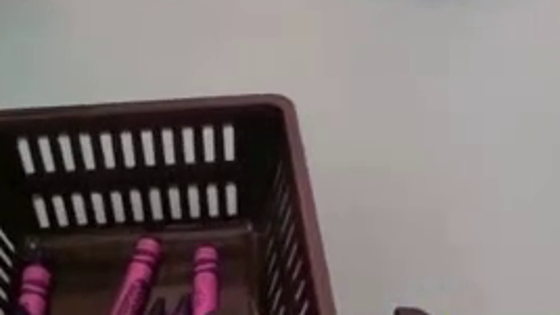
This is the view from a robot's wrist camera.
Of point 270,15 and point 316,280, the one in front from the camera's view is point 316,280.
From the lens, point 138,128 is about 9.0 inches away.
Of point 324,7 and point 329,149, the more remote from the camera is point 324,7.
